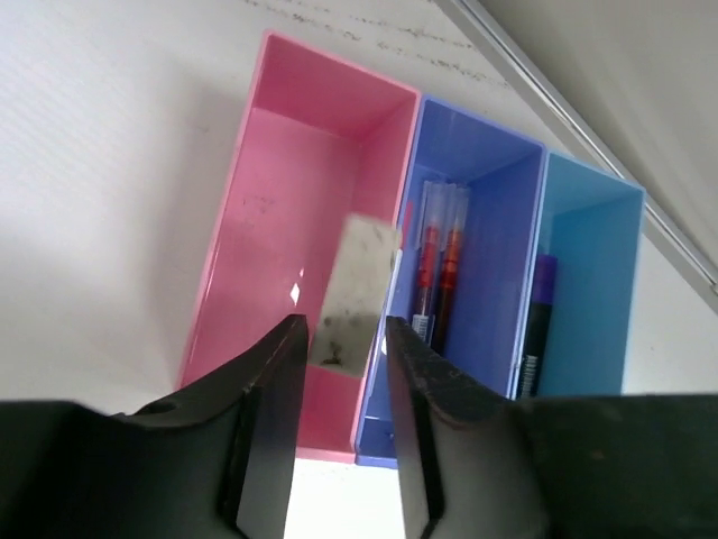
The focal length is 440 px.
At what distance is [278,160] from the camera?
0.24 meters

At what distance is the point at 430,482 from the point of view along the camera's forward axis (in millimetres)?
65

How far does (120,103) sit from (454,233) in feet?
0.65

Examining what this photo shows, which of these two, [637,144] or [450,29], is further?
[637,144]

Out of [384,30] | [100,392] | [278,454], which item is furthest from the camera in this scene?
[384,30]

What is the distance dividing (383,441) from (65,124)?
0.22 metres

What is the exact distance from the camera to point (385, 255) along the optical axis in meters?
0.15

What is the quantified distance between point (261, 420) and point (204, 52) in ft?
0.73

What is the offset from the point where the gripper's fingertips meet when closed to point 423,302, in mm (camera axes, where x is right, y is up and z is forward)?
(42, 0, 114)

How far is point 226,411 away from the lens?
2.77 inches

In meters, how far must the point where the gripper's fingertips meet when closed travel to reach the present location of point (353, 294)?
0.01

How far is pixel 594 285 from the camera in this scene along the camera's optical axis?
264mm

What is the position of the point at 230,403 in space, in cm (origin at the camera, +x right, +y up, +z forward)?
(-2.3, -2.2, 7.5)

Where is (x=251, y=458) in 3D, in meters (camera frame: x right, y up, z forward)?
(-0.021, -0.035, 0.084)

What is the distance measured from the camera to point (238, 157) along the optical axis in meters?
0.17

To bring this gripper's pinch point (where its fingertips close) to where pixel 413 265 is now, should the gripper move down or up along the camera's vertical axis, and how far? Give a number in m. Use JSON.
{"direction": "up", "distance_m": 0.022}

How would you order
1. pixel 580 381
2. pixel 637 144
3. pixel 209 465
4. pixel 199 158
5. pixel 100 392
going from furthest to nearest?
pixel 637 144 → pixel 580 381 → pixel 199 158 → pixel 100 392 → pixel 209 465

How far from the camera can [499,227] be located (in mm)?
243

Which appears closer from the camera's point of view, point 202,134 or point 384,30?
point 202,134

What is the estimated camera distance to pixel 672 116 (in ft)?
1.03

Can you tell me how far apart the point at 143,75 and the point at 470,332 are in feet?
0.73

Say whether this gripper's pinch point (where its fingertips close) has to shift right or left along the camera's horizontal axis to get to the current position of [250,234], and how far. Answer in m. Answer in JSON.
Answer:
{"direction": "left", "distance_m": 0.054}

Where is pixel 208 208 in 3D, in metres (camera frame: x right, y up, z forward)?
(-0.083, 0.036, 0.235)

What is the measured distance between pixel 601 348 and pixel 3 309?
1.012ft

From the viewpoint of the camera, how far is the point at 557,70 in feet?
1.13

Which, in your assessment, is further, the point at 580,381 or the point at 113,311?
the point at 580,381

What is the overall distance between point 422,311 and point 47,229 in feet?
0.66
